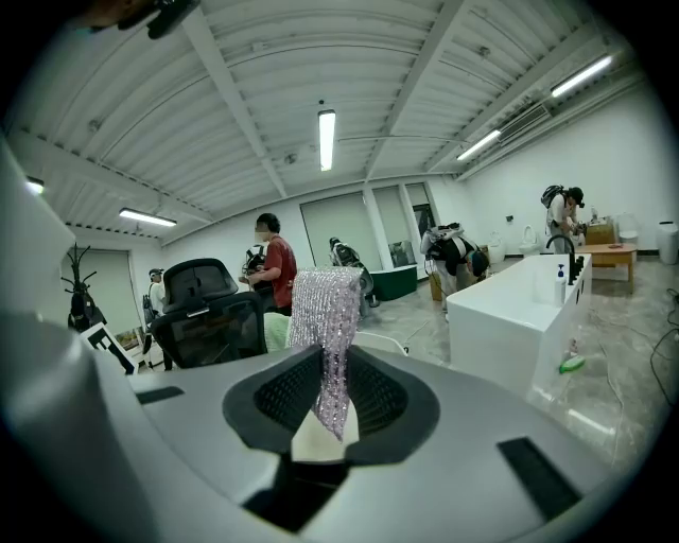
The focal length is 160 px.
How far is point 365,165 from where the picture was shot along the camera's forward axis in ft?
10.147

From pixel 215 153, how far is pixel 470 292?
3.173 metres

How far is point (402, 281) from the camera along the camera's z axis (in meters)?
3.037

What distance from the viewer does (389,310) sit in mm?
2567

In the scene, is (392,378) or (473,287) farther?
(473,287)

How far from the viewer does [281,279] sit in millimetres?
1291

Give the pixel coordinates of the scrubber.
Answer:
(329, 317)

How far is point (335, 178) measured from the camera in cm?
324.3

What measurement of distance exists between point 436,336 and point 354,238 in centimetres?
267.4

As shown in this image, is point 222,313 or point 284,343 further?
point 284,343

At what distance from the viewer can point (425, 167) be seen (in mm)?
3295

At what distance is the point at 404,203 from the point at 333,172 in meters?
1.884

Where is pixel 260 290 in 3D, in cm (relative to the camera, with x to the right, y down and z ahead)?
(-93.0, 27.9, 178.0)

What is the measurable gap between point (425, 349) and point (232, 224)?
4.177 meters

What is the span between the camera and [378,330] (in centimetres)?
202.5

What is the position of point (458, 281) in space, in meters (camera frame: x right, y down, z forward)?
(1.351, 0.169, 1.553)

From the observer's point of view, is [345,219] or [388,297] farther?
[345,219]

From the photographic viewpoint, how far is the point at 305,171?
2755 millimetres
